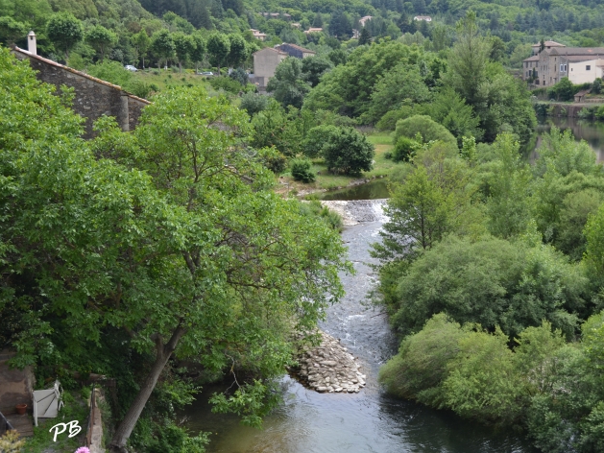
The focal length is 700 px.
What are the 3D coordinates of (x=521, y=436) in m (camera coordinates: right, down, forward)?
(6.12, 5.84, 19.36)

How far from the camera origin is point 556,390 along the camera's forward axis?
1929 cm

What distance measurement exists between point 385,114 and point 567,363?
184 ft

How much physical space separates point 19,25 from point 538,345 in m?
65.9

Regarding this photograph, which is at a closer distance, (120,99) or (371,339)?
(120,99)

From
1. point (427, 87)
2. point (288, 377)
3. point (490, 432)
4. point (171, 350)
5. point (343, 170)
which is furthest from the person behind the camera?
point (427, 87)

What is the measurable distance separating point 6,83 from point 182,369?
25.9 ft

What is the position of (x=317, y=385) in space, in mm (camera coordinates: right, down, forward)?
(500, 5160, 22761)

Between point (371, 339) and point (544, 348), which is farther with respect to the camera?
point (371, 339)

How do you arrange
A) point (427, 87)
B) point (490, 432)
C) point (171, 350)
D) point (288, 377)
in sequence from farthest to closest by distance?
1. point (427, 87)
2. point (288, 377)
3. point (490, 432)
4. point (171, 350)

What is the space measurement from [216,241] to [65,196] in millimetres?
2747

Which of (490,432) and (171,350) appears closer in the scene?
(171,350)

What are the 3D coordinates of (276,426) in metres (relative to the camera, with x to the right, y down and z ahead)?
(-0.73, 5.68, 19.92)

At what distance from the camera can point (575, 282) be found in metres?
24.5

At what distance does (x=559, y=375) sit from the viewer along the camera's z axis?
1913 centimetres

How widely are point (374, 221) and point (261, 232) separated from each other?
3048cm

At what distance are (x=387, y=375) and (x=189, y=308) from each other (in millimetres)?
10926

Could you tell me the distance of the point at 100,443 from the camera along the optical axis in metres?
13.1

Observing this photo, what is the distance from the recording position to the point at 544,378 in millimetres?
19559

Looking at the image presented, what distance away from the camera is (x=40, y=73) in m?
21.4

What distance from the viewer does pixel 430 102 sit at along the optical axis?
2905 inches

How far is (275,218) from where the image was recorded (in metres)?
13.2

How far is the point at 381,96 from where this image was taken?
246ft
